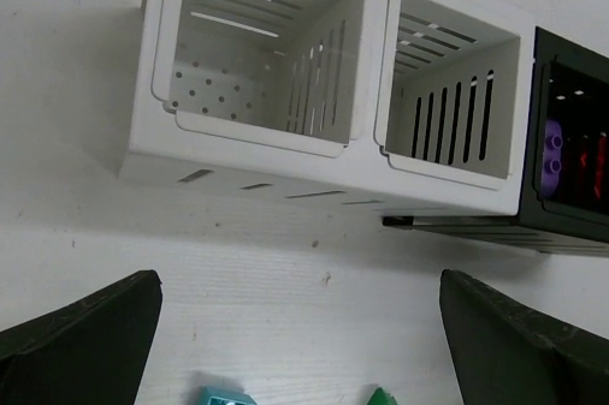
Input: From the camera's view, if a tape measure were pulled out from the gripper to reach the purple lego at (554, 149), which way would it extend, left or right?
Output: right
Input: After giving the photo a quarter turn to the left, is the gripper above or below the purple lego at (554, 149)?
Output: below
